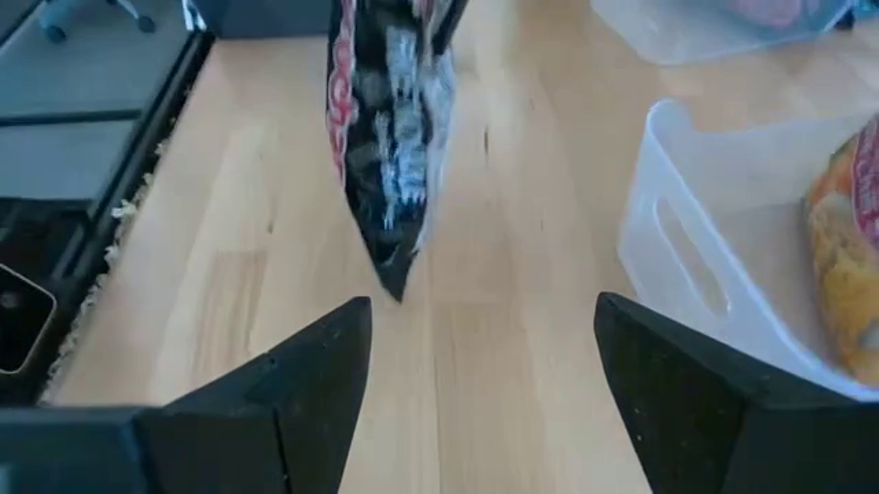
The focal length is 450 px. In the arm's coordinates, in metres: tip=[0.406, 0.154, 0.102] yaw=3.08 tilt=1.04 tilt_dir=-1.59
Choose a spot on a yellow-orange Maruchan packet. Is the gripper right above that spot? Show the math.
Yellow-orange Maruchan packet: at (843, 192)
Spot straight below the gripper: (480, 446)
Gap right in the image ≈ 0.178 m
Gap up in the image ≈ 0.096 m
Image right, in the arm's axes = (cos(yaw), sin(yaw)) = (cos(3.08), sin(3.08)) = (-0.998, 0.062)
Image up, in the arm's axes = (-sin(yaw), cos(yaw)) = (-0.062, -0.998)
Move = gap right * image right + gap up * image up = 0.178 * (-0.998, 0.062) + 0.096 * (-0.062, -0.998) = (-0.184, -0.085) m
New position = tip + move = (0.406, 0.154) + (-0.184, -0.085) = (0.222, 0.069) m
Distance to move = sqrt((-0.184)^2 + (-0.085)^2) = 0.203 m
Lined up (within 0.02 m)? 0.203 >= 0.02, so no
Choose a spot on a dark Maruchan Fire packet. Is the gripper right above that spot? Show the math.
Dark Maruchan Fire packet: at (389, 61)
Spot straight below the gripper: (480, 446)
Gap right in the image ≈ -0.026 m
Gap up in the image ≈ 0.094 m
Image right, in the arm's axes = (cos(yaw), sin(yaw)) = (cos(3.08), sin(3.08)) = (-0.998, 0.062)
Image up, in the arm's axes = (-sin(yaw), cos(yaw)) = (-0.062, -0.998)
Move = gap right * image right + gap up * image up = -0.026 * (-0.998, 0.062) + 0.094 * (-0.062, -0.998) = (0.020, -0.095) m
New position = tip + move = (0.406, 0.154) + (0.020, -0.095) = (0.426, 0.059) m
Distance to move = sqrt(0.020^2 + (-0.095)^2) = 0.097 m
Lined up (within 0.02 m)? 0.097 >= 0.02, so no
